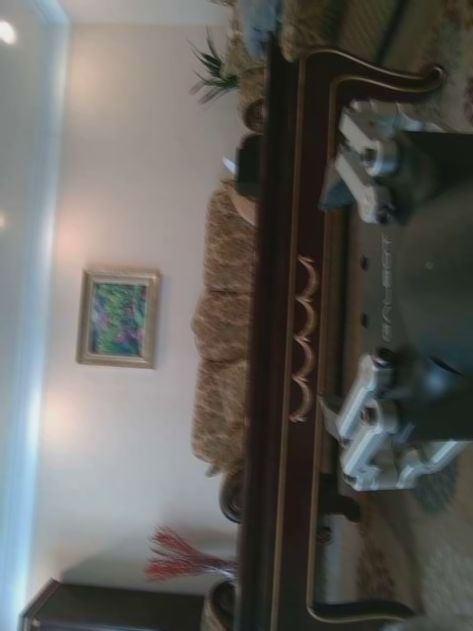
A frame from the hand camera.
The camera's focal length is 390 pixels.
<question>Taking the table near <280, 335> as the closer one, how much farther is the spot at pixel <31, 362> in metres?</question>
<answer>~2.20 m</answer>
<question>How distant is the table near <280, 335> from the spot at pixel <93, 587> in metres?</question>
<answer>~3.19 m</answer>
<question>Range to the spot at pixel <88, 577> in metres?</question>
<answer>~3.13 m</answer>
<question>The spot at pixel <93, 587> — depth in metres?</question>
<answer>~3.08 m</answer>
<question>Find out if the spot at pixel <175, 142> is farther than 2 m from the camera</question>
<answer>Yep</answer>
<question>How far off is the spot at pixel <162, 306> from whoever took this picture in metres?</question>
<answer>~3.22 m</answer>
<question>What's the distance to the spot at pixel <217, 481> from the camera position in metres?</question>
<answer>~3.06 m</answer>
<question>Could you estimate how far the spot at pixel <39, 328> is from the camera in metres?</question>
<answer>~3.27 m</answer>
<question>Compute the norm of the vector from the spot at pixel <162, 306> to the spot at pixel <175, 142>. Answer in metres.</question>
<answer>~1.40 m</answer>
